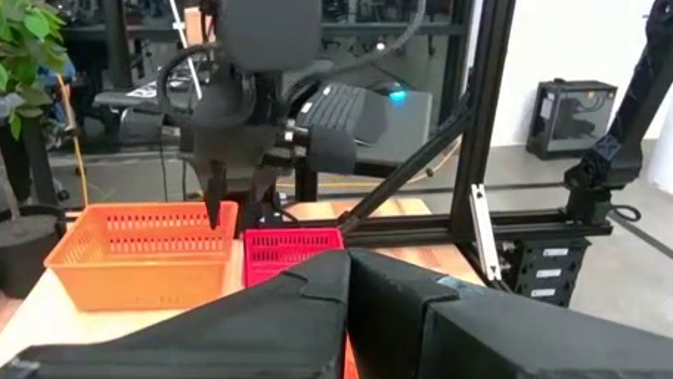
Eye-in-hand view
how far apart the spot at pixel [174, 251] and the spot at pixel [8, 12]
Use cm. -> Around 31.0 cm.
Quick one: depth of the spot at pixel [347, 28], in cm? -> Around 318.1 cm.
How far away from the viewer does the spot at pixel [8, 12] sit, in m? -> Around 0.480 m.
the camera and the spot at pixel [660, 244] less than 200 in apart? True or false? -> True.
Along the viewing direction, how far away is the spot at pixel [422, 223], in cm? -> Around 91.4 cm.
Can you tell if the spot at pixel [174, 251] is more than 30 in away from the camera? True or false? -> False.
